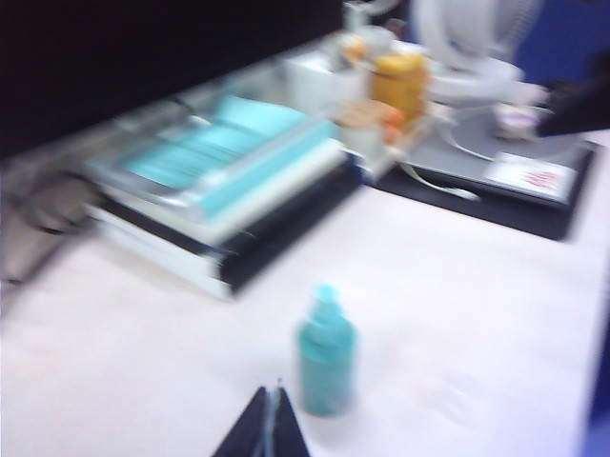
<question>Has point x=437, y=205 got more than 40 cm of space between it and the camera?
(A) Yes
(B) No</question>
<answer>(A)</answer>
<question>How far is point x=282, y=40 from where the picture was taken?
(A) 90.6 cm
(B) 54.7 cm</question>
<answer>(B)</answer>
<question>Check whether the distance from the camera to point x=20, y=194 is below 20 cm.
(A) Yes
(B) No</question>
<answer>(B)</answer>
